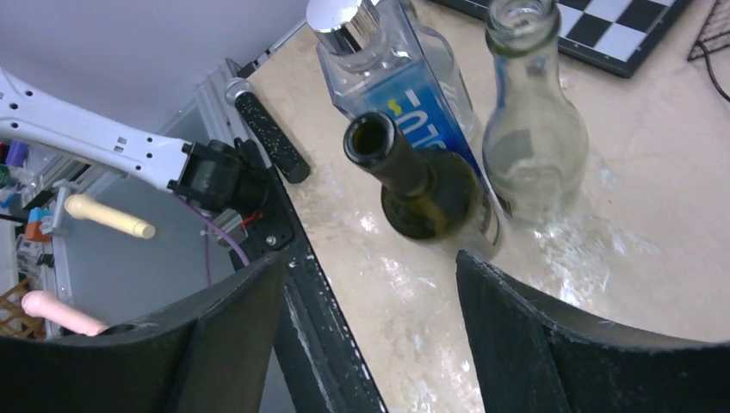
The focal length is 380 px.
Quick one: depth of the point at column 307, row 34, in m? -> 0.64 metres
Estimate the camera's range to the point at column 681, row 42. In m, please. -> 0.40 metres
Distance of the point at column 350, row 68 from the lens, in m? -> 0.21 metres
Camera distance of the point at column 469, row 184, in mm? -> 262 millimetres
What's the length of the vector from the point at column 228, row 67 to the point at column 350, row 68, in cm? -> 57 centimetres
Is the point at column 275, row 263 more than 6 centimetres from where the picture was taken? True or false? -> true
